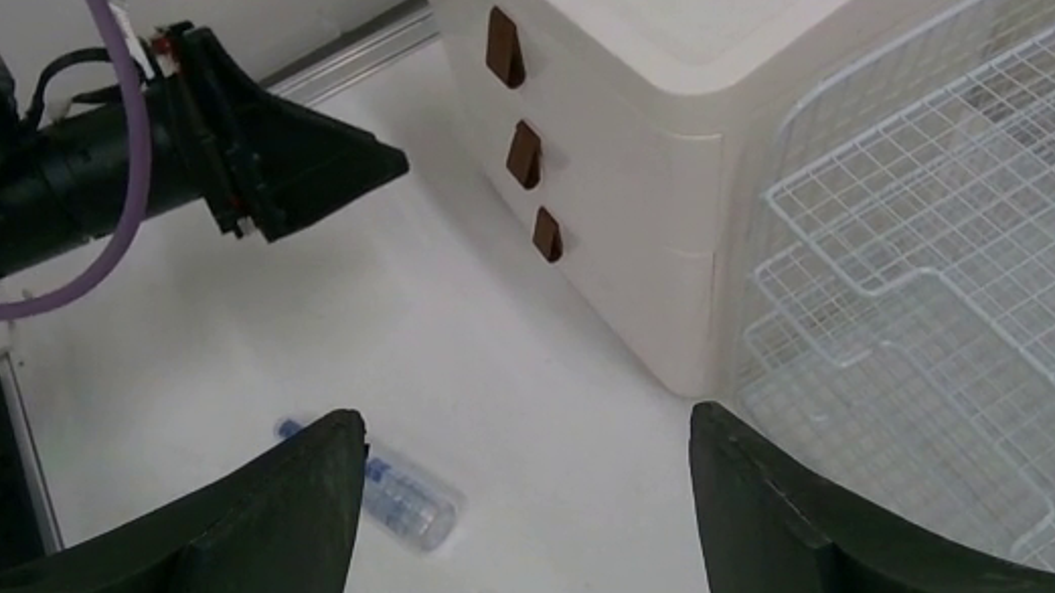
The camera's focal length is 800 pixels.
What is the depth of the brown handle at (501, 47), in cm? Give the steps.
True span ≈ 3.8 cm
Edge pixels: (495, 8), (509, 88)
Apparent span = √((509 - 495)² + (88 - 8)²) = 81 px
Depth = focal length × true span / apparent span = 800 × 3.8 / 81 = 37.5 cm
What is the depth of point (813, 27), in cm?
28.7
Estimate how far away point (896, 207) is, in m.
0.416
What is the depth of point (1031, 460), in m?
0.446
